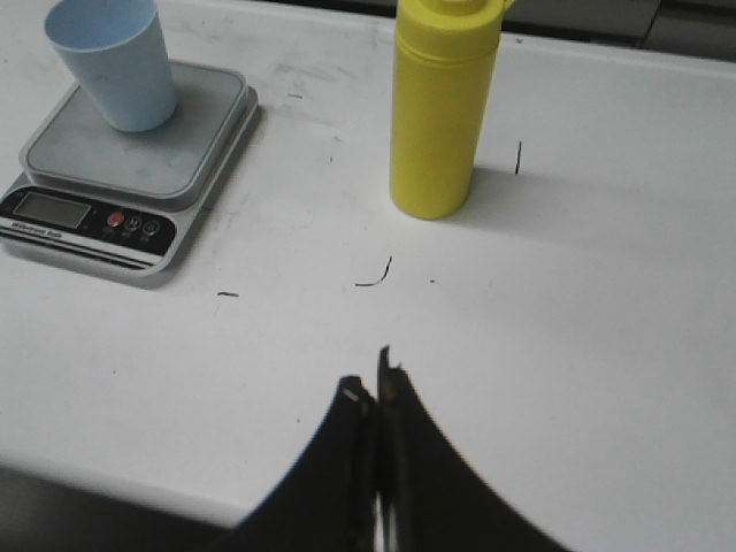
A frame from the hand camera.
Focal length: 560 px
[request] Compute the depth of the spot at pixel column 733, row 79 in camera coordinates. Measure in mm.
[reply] Looking through the camera, the spot at pixel column 733, row 79 is about 531mm away.
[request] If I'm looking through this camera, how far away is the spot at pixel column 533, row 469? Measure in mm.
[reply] Along the camera's viewing axis, the spot at pixel column 533, row 469 is 336mm out.
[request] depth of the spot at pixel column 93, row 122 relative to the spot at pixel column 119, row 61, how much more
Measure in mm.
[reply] The spot at pixel column 93, row 122 is more remote from the camera than the spot at pixel column 119, row 61 by 72mm.
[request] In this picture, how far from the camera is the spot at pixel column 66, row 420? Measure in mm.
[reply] The spot at pixel column 66, row 420 sits 358mm from the camera.
